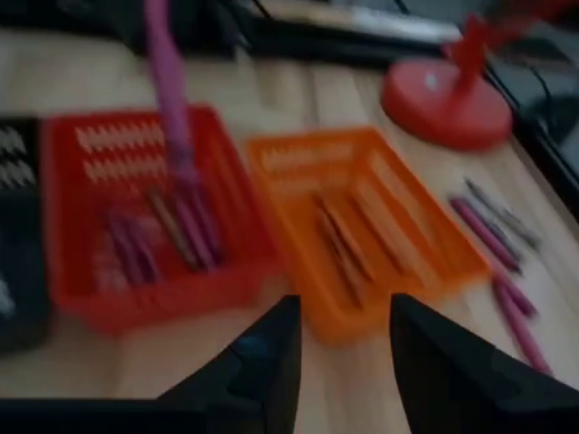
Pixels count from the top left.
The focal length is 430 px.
In this image, is the red tray located at <117, 301> narrower than 2.7in? Return a boolean.
False
How far off is the red tray located at <117, 301> from whoever took this picture in inches? A rough figure will do.
Approx. 8in.
